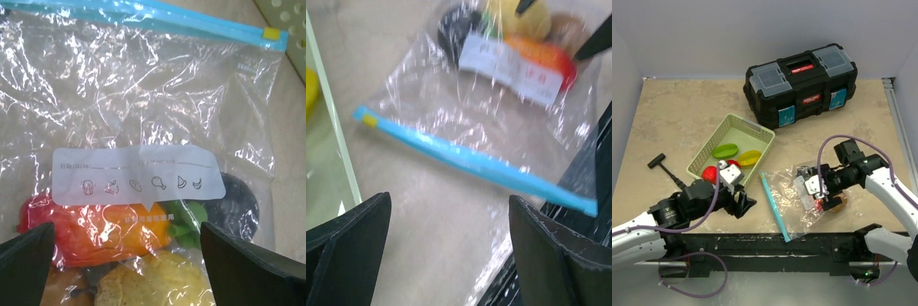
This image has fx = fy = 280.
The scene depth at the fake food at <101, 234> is 17.4 centimeters.
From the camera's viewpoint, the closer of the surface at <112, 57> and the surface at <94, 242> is the surface at <94, 242>.
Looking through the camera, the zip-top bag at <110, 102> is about 22.9 centimeters away.
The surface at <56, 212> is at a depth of 16.6 centimeters.
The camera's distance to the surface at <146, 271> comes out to 18.6 centimeters.
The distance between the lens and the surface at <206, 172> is 20.3 centimeters.
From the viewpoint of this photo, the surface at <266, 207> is 28.7 centimeters away.
